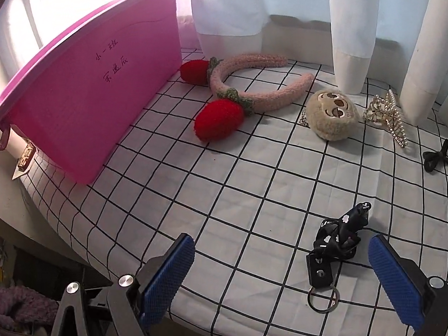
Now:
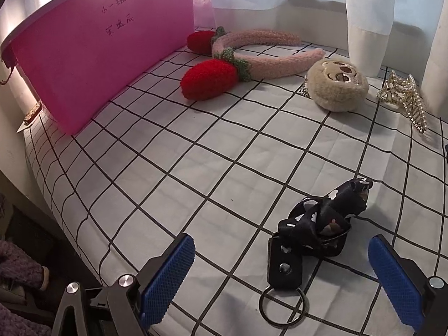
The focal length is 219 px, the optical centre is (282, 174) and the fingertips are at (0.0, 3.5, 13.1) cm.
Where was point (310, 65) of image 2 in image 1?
[304, 95]
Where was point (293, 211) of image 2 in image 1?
[319, 233]
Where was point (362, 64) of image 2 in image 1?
[347, 84]
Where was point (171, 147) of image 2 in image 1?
[203, 191]
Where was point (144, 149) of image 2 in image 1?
[176, 195]
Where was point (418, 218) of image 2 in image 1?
[405, 220]
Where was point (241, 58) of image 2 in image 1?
[245, 97]
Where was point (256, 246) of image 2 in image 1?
[296, 261]
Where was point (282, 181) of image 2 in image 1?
[304, 209]
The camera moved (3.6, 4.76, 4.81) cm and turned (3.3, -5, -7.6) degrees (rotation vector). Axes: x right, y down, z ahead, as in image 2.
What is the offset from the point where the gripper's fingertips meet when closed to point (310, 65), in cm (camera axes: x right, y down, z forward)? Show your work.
Match in image 1: (304, 95)
Lens distortion: too large to triangulate
Depth: about 26.6 cm
Right of the camera: about 3.7 cm
Down from the camera: about -14.5 cm
Offset = (right, down, depth) - fingertips = (3.7, -14.5, 26.6) - (0.0, 3.5, 13.1) = (3.7, -18.0, 13.5) cm
Between the fingers? no
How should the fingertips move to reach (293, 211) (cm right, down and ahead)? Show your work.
Match in image 1: (319, 233)
Lens distortion: small
Without the rotation = (319, 233) rotated by (-3.3, 5, 7.6) degrees = (330, 254)
Shift in y = 254 - 211 = 43 px
Pixels from centre = 254 - 174 = 80 px
Depth = (focal length * move down - pixels from centre * move ahead) / shift = (219 * 4.76 - 80 * 4.81) / 43 = (1042.44 - 384.8) / 43 = 657.64 / 43 = 15.3 cm
Right of the camera = (x - centre x) * depth / focal length = (293 - 282) * 15.3 / 219 = 0.8 cm
Down from the camera = (y - centre y) * depth / focal length = (211 - 174) * 15.3 / 219 = 2.6 cm
Offset = (right, down, depth) - fingertips = (0.8, 2.6, 15.3) - (0.0, 3.5, 13.1) = (0.8, -0.9, 2.2) cm
Between the fingers? no
